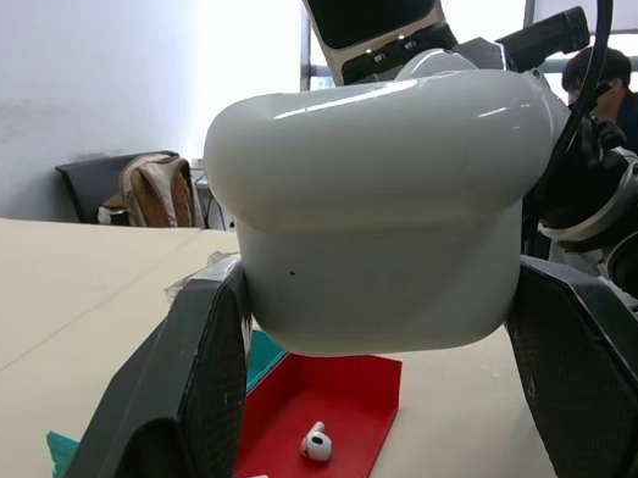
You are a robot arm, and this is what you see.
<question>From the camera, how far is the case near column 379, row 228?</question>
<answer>8.3 cm.</answer>
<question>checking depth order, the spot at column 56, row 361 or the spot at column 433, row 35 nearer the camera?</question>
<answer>The spot at column 433, row 35.</answer>
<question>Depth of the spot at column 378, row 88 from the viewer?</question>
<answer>7.5 cm.</answer>
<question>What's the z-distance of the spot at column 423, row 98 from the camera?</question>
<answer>7.2 cm.</answer>
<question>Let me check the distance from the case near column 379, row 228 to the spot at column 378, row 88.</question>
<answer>2.3 cm.</answer>
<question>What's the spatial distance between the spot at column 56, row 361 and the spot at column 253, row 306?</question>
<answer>37.7 cm.</answer>
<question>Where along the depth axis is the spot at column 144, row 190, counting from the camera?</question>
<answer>115.0 cm.</answer>
